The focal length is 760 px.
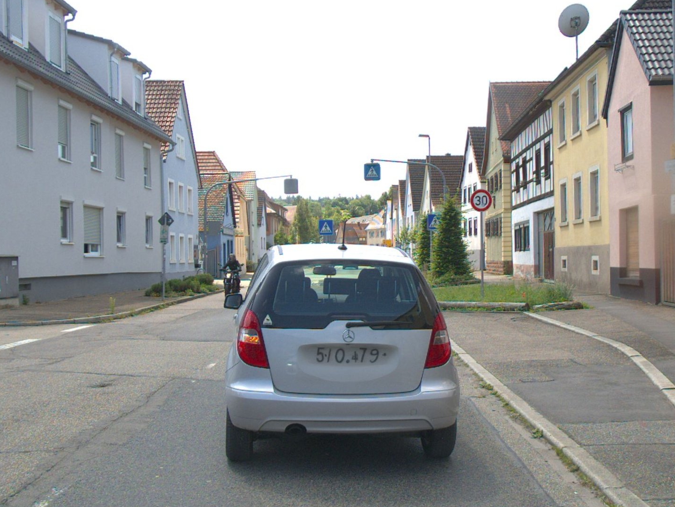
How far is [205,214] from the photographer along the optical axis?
44.0 meters

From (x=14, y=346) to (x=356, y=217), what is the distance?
26820mm

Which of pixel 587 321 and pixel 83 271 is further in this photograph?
pixel 83 271

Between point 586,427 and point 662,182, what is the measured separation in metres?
13.4

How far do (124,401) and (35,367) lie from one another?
3.21 m

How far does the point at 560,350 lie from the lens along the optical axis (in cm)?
1166

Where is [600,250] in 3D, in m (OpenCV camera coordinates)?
(8.28, -0.10, 23.74)

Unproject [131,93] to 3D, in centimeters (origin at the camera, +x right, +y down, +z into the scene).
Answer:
(-878, -650, 3257)

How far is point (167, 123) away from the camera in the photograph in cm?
3791

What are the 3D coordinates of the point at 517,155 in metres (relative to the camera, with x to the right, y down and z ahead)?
(9.02, -4.66, 37.96)

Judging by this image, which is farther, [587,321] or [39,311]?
[39,311]

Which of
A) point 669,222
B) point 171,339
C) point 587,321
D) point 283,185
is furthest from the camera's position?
point 283,185

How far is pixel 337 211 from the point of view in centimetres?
3918

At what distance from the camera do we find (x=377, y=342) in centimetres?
536

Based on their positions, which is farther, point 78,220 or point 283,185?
point 283,185

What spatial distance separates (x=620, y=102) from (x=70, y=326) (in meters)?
15.4

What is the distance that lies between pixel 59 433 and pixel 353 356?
9.39ft

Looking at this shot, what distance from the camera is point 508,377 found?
9.48 metres

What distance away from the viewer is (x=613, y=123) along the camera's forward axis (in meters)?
21.6

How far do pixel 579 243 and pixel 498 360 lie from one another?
55.1 feet

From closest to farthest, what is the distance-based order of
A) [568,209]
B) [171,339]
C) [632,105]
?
[171,339] < [632,105] < [568,209]

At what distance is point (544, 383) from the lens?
8.90m

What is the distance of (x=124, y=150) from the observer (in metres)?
30.8
